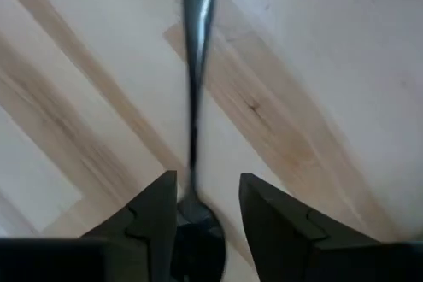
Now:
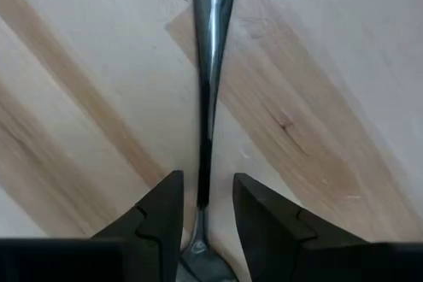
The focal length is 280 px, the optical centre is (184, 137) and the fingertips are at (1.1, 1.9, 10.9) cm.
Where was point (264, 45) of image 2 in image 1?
[237, 46]
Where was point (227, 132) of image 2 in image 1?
[210, 112]
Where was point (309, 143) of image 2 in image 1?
[273, 120]
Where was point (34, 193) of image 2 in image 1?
[70, 160]
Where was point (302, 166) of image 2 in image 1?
[268, 137]
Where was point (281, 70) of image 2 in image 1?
[250, 65]
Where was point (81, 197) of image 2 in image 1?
[104, 162]
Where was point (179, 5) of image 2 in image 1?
[173, 19]
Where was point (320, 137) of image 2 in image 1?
[282, 115]
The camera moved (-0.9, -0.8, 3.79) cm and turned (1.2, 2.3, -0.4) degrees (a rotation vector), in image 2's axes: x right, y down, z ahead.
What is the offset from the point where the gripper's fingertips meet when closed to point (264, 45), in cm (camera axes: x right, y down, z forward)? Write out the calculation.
Match in image 1: (237, 46)
Lens distortion: small
Corrected for the turn = (237, 46) rotated by (-1.2, -2.3, 0.4) degrees = (226, 53)
Disparity in x = 226 - 264 = -38 px
Pixels from centre = 226 - 184 = 42 px
Depth = (focal length * move right - pixels from centre * move ahead) / disparity = (280 * (-0.9) - 42 * 3.79) / (-38) = (-252 - 159.18) / (-38) = -411.18 / (-38) = 10.8 cm
Right of the camera = (x - centre x) * depth / focal length = (264 - 184) * 10.8 / 280 = 3.1 cm
Down from the camera = (y - centre y) * depth / focal length = (45 - 137) * 10.8 / 280 = -3.5 cm
Offset = (right, down, depth) - fingertips = (3.1, -3.5, 10.8) - (1.1, 1.9, 10.9) = (2.0, -5.4, -0.1) cm
If I closed now, would that point be between the fingertips? no
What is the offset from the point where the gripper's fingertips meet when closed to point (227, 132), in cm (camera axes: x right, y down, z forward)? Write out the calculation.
Match in image 1: (210, 112)
Lens distortion: small
Corrected for the turn = (210, 112) rotated by (-1.2, -2.3, 0.4) degrees = (199, 118)
Disparity in x = 199 - 227 = -28 px
Pixels from centre = 199 - 184 = 15 px
Depth = (focal length * move right - pixels from centre * move ahead) / disparity = (280 * (-0.9) - 15 * 3.79) / (-28) = (-252 - 56.85) / (-28) = -308.85 / (-28) = 11.0 cm
Right of the camera = (x - centre x) * depth / focal length = (227 - 184) * 11.0 / 280 = 1.7 cm
Down from the camera = (y - centre y) * depth / focal length = (132 - 137) * 11.0 / 280 = -0.2 cm
Offset = (right, down, depth) - fingertips = (1.7, -0.2, 11.0) - (1.1, 1.9, 10.9) = (0.6, -2.1, 0.1) cm
If I closed now, would that point be between the fingertips? no
